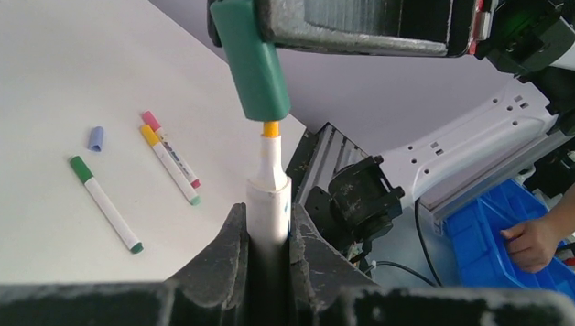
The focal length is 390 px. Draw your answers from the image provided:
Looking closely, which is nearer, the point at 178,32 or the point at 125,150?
the point at 125,150

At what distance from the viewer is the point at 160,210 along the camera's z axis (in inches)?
17.40

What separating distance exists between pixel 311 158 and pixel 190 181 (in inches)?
10.87

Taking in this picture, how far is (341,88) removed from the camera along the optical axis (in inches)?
29.78

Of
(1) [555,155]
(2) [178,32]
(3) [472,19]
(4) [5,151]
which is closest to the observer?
(3) [472,19]

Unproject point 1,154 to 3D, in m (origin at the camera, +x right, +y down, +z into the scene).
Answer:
(-0.278, -0.008, 0.370)

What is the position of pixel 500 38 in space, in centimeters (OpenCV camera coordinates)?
(13.0, -7.6, 24.3)

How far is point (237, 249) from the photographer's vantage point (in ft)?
0.32

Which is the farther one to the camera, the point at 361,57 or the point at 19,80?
the point at 361,57

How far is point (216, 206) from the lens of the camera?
1.626 ft

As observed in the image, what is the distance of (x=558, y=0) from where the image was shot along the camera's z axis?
0.24 m

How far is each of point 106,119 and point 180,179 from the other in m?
0.12

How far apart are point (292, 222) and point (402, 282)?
0.57 meters

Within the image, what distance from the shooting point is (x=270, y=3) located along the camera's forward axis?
0.286 ft

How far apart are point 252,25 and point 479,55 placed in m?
0.21

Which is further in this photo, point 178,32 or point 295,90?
point 295,90

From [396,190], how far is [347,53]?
0.36 m

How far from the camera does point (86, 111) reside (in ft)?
1.52

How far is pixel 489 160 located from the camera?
0.78 m

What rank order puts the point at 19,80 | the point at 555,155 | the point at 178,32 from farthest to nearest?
1. the point at 555,155
2. the point at 178,32
3. the point at 19,80

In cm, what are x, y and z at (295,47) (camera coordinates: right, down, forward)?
(0.2, -3.0, 10.1)

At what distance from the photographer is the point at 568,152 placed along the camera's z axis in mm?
1186

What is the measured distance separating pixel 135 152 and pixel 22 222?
0.505 ft
